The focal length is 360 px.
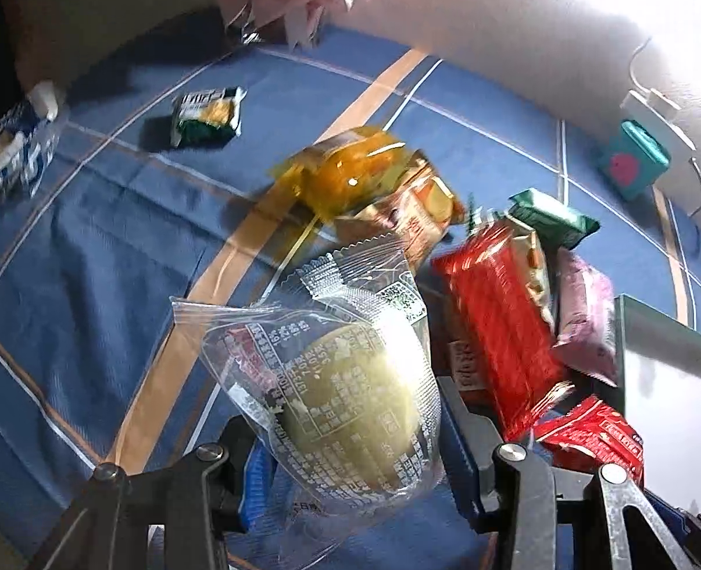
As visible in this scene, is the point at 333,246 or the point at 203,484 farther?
the point at 333,246

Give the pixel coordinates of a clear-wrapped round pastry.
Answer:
[353,406]

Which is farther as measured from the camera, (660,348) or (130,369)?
(660,348)

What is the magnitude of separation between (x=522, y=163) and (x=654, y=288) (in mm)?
209

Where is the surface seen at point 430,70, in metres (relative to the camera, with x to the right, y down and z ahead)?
(0.106, -0.291, 0.412)

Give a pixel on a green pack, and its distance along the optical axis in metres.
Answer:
(207,116), 0.268 metres

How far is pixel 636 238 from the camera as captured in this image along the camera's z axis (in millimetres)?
326

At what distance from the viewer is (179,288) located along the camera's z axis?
217 millimetres

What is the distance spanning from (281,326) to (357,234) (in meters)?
0.135

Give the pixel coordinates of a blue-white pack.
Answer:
(4, 150)

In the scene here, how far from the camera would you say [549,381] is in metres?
0.205

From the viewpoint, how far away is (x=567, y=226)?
0.826ft

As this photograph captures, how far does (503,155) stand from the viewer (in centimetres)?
34.0

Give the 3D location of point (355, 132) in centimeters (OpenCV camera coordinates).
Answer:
(0.3, -11.5, 25.4)

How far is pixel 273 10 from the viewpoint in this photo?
27.6 cm

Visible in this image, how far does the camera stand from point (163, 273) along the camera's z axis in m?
0.220

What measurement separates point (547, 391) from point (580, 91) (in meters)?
0.436

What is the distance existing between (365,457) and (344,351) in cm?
2.9

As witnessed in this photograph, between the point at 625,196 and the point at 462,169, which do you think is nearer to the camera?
the point at 462,169

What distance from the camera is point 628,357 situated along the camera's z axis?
244 mm
